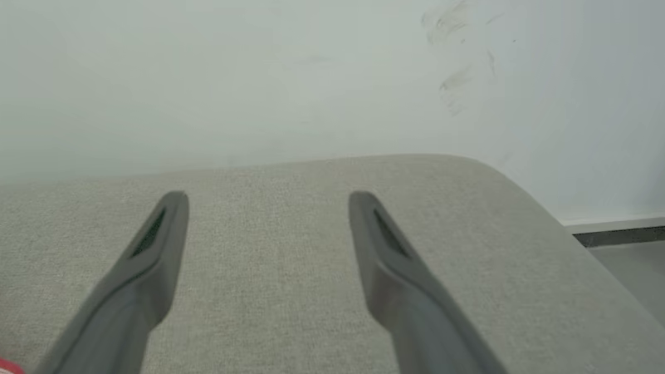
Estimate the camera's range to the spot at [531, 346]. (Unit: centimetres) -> 28.1 centimeters
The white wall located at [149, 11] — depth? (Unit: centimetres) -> 50.7 centimeters
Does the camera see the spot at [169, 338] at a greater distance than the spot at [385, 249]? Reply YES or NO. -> YES
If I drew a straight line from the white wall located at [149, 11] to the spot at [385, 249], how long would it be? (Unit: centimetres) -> 55.0 centimeters
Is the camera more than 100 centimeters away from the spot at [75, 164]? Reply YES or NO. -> NO
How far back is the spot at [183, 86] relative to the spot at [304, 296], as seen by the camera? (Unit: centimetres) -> 27.5 centimeters
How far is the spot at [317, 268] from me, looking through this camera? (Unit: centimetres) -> 31.8 centimeters
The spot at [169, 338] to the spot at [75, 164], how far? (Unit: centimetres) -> 48.4 centimeters
